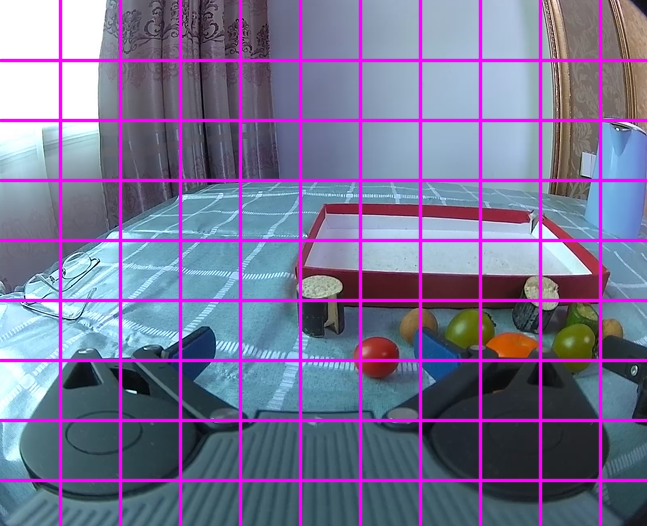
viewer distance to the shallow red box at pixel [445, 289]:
22.0 cm.
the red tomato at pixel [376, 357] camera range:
16.7 cm.
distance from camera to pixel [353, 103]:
115.1 cm.
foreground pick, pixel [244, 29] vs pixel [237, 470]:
Pixel [237, 470].
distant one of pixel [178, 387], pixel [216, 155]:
Pixel [216, 155].
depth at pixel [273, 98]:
128.5 cm.
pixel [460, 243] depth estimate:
34.1 cm.
